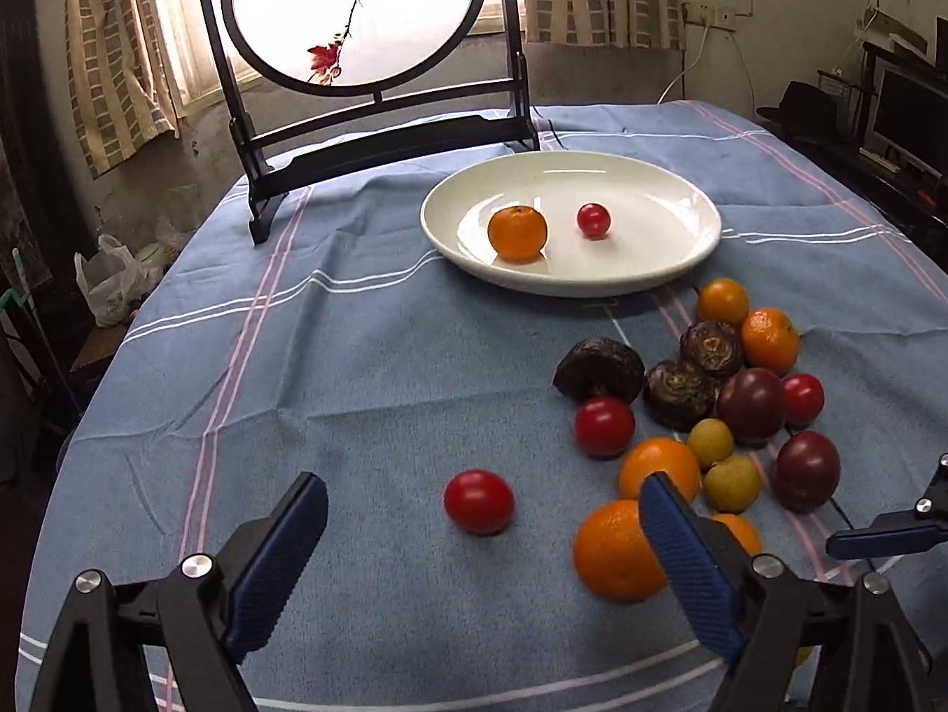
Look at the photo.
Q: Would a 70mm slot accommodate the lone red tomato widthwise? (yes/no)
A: Yes
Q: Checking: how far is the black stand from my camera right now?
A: Roughly 334mm
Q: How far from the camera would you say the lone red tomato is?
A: Roughly 178mm
